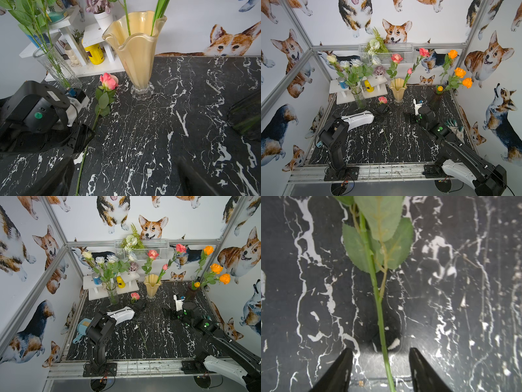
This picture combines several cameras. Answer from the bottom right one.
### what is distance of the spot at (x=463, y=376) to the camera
12.4cm

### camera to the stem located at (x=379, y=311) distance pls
11.0cm

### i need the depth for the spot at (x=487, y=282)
11.9cm

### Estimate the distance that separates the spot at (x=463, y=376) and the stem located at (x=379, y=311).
10.9cm

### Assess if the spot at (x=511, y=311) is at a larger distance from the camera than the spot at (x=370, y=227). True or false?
true

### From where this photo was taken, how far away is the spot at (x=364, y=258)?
10.4cm

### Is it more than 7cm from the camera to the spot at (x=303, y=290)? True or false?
true

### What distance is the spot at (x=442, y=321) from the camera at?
11.8cm

